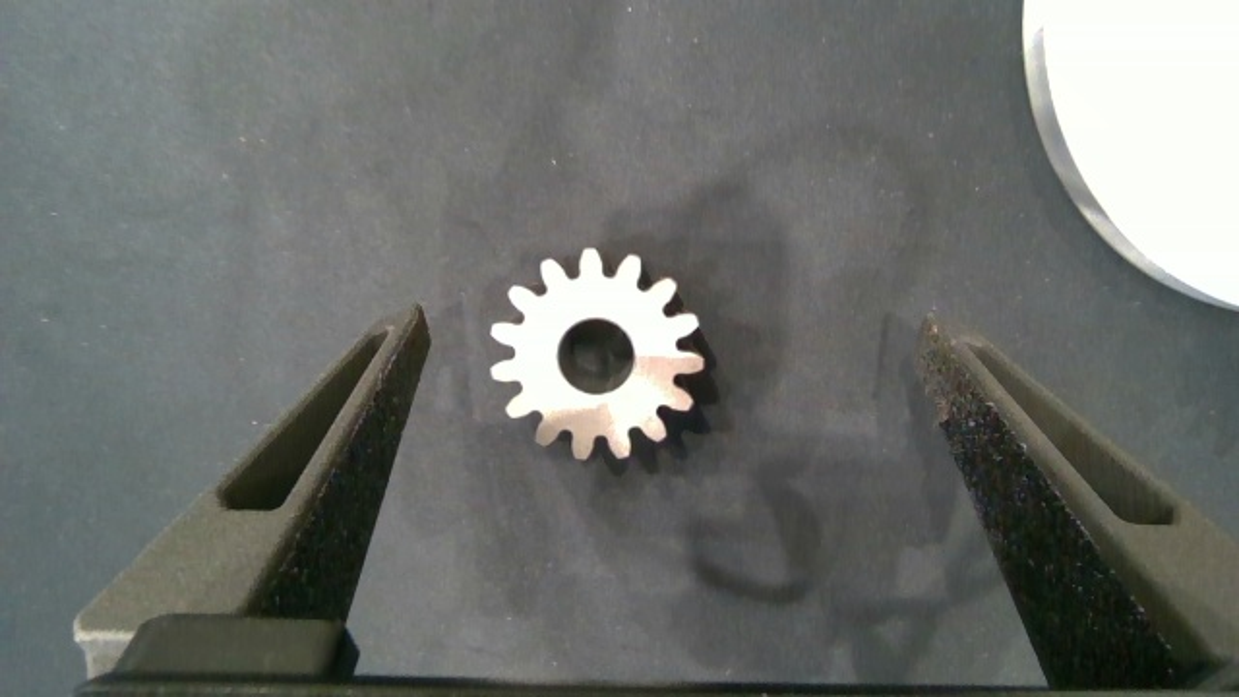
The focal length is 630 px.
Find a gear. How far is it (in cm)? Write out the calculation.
Pixel: (591, 306)
Endpoints: (541, 413), (665, 280)
Apparent size = √((665 − 541)² + (413 − 280)²) = 182 px
Actual size ≈ 3.6 cm
Distance from the camera = focal length × actual size ÷ apparent size = 630 × 3.6 ÷ 182 = 12.5 cm
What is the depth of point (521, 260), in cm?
14.6
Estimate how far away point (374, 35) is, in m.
0.140
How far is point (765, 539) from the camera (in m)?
0.155
